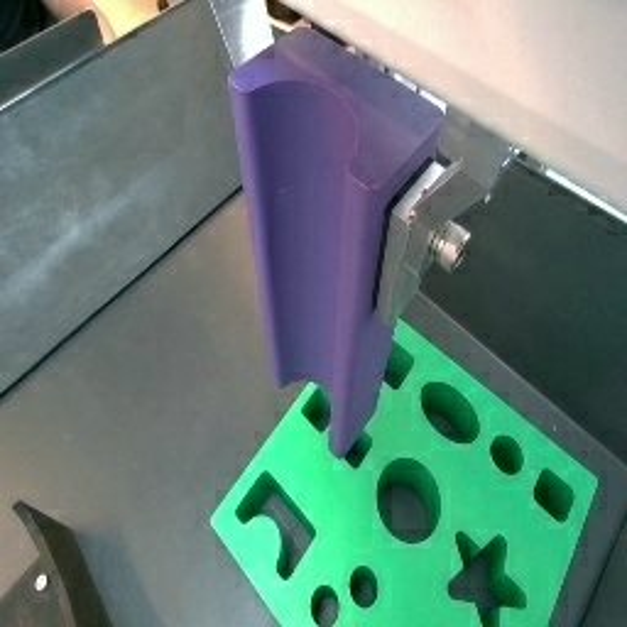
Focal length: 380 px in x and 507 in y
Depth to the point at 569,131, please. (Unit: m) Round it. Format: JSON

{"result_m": 0.06}

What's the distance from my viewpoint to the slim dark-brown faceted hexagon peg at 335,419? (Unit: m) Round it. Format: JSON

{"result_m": null}

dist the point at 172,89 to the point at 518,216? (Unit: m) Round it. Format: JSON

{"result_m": 0.46}

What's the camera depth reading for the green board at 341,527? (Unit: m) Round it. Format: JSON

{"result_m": 0.31}

